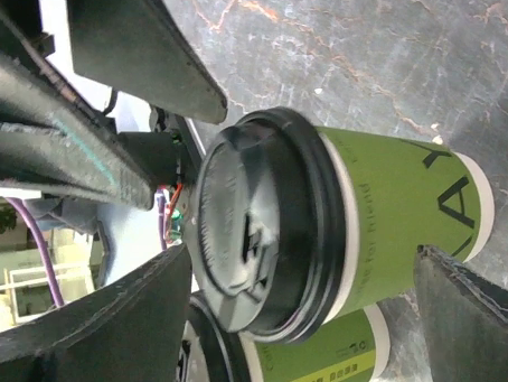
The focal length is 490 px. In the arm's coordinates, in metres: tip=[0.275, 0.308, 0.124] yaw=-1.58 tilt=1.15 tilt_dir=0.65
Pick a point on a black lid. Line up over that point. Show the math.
Black lid: at (271, 210)
Spot straight below the gripper: (345, 248)
Error right in the picture ≈ -0.014 m
Error up in the picture ≈ 0.013 m
Picture right, in the arm's axes = (cos(yaw), sin(yaw)) = (cos(-1.58), sin(-1.58)) = (-0.009, -1.000)
Picture up, in the arm's axes = (-sin(yaw), cos(yaw)) = (1.000, -0.009)
Move = error right × picture right + error up × picture up = -0.014 × (-0.009, -1.000) + 0.013 × (1.000, -0.009) = (0.013, 0.014) m
Goal = tip + move = (0.275, 0.308) + (0.013, 0.014) = (0.288, 0.322) m
Distance to move = √(0.013² + 0.014²) = 0.019 m
Lined up to begin with (within 0.02 m)? 0.019 < 0.02, so yes
